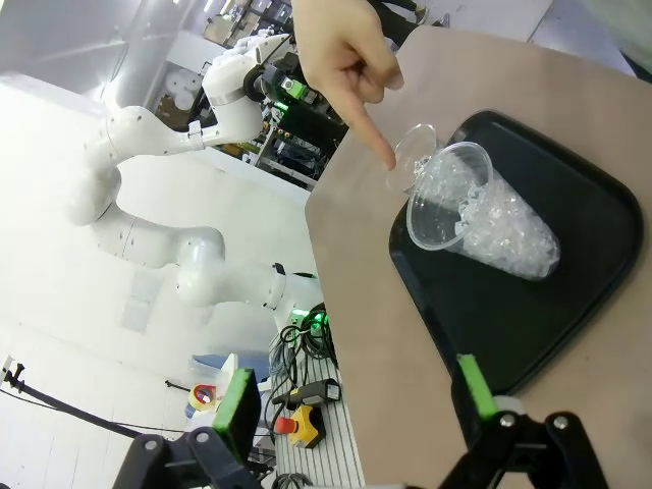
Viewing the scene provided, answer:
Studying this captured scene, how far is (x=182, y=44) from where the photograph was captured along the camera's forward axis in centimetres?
392.7

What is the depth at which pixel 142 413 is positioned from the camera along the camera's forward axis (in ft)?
5.142

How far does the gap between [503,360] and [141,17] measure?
438.3 centimetres

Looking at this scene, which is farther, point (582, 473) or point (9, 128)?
point (9, 128)

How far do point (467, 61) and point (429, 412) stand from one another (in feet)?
1.945

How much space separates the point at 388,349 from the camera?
536 mm

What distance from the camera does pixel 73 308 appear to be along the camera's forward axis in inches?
57.71

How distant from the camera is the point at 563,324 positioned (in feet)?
0.924

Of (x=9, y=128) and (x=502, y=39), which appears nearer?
(x=502, y=39)

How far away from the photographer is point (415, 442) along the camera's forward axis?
1.322ft

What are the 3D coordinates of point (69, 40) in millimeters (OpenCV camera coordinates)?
(-2256, -1951, 2392)

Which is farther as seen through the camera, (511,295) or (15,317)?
(15,317)

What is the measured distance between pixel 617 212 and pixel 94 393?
1954 mm

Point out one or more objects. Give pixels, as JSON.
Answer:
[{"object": "taller cup", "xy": [479, 214]}]

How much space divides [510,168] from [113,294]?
1603 mm

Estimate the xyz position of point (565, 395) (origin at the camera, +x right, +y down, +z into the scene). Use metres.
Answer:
(0.210, 0.119, 0.252)

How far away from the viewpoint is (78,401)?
1.398 m

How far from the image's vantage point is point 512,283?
1.179ft
